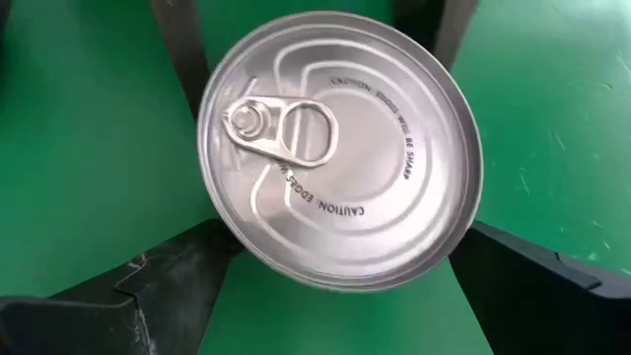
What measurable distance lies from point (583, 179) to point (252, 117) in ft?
0.57

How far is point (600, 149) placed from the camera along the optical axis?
172mm

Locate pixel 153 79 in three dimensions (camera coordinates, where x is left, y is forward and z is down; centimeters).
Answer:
(6.1, 12.0, -3.7)

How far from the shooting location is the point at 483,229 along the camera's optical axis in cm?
9.1

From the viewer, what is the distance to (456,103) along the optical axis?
0.09m

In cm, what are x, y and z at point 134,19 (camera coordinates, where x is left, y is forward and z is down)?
(7.1, 12.5, -6.2)

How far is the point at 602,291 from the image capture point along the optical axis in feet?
0.19

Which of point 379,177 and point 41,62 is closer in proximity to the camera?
point 379,177

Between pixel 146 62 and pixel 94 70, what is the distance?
1.8 centimetres

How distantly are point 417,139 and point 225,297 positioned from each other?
0.08 metres

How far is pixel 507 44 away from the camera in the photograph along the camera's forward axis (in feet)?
0.58

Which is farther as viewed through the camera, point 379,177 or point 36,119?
point 36,119

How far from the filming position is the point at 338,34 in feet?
0.28

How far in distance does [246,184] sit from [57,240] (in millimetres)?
68

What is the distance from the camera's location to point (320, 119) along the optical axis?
0.276 feet

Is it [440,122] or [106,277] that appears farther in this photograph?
[440,122]

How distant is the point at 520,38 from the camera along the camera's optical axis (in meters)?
0.18

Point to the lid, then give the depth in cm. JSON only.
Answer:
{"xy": [341, 148], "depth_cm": 8.4}
